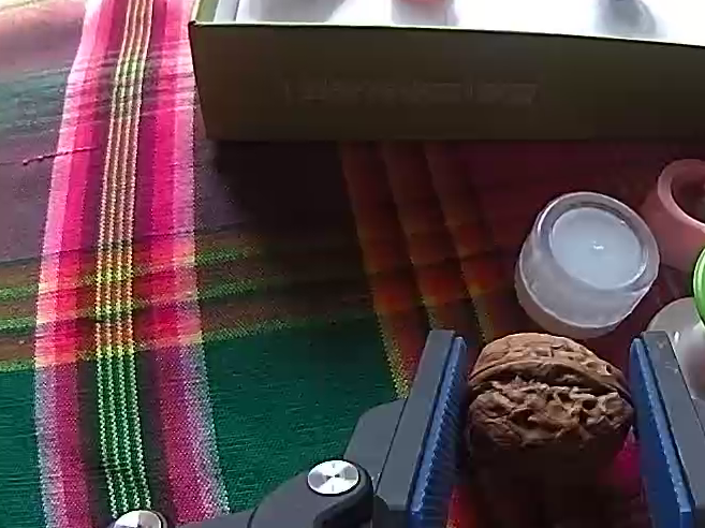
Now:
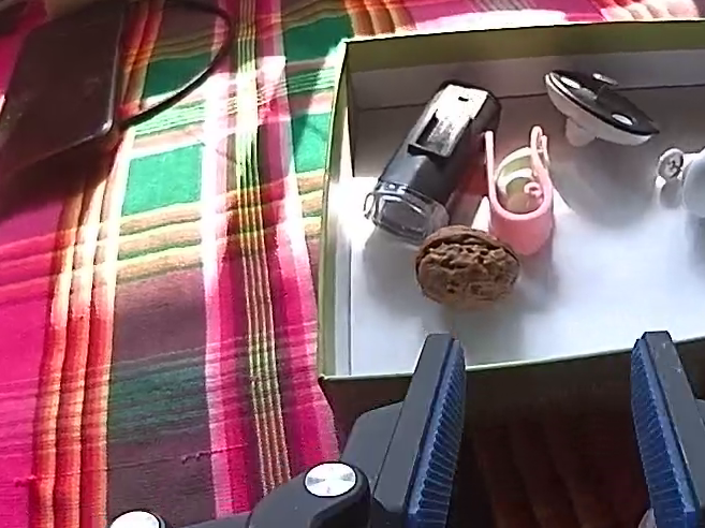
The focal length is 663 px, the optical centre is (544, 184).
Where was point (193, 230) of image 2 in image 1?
out of view
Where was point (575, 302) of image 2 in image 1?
hidden
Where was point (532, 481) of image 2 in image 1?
[404, 197]
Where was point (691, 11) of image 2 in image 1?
out of view
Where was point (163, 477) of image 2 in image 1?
[0, 179]
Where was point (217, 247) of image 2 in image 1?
out of view
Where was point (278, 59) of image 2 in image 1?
out of view
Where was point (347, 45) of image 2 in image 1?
out of view
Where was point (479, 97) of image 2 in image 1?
out of view
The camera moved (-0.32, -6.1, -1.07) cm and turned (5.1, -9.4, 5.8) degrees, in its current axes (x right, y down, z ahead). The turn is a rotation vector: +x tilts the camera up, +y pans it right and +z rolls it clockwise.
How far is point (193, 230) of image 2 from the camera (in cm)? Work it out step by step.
Same point in image 1: out of view, so can't triangulate
Depth ≈ 22.1 cm
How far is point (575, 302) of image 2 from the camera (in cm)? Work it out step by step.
Same point in image 1: hidden, so can't triangulate
Depth ≈ 20.7 cm
